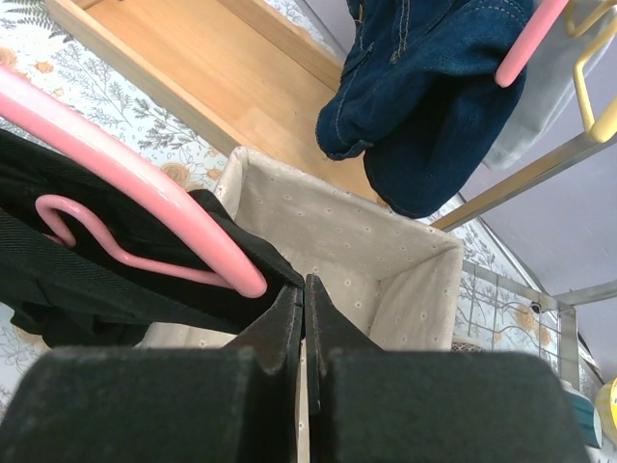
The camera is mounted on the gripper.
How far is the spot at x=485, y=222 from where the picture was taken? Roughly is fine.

26 in

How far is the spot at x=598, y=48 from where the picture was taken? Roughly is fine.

8 in

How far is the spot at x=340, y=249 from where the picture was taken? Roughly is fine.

19 in

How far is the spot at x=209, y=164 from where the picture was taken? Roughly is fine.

21 in

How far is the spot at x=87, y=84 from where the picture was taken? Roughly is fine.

21 in

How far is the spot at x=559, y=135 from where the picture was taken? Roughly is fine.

18 in

